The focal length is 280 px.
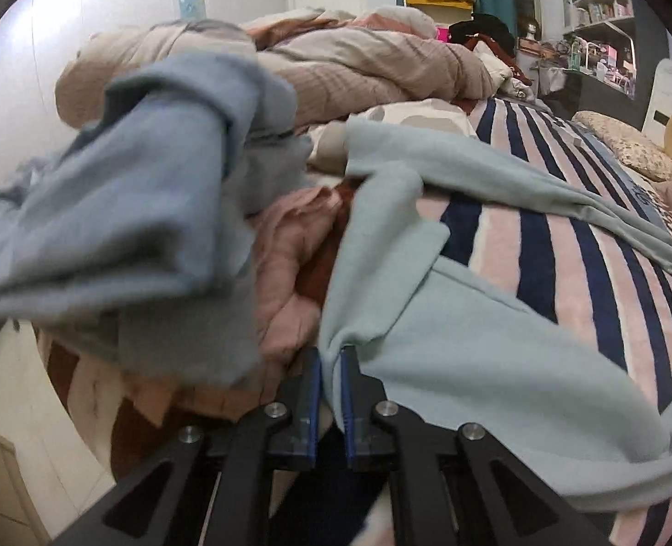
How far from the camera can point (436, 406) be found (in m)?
0.11

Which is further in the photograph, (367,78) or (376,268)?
(367,78)

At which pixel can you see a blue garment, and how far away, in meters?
[116,229], 0.050 meters

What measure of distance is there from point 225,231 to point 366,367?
8.5 cm

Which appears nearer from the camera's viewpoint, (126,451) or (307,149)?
(126,451)

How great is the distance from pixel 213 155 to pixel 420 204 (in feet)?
0.66

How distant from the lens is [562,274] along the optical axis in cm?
16.6

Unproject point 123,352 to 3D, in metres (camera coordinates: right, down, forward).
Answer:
(-0.064, 0.024, 0.065)

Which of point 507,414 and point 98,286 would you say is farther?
point 507,414

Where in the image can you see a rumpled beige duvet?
(368, 68)

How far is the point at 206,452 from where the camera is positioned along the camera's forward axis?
5.8 cm

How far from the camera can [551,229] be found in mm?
210

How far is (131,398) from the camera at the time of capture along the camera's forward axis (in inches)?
3.67

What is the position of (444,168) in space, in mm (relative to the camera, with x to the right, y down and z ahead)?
(101, -98, 235)

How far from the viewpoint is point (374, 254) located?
15.7 centimetres

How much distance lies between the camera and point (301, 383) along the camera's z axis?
0.09m

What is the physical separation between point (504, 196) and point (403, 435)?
24.9cm

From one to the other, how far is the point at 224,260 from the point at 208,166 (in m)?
0.03

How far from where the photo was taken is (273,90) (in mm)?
129
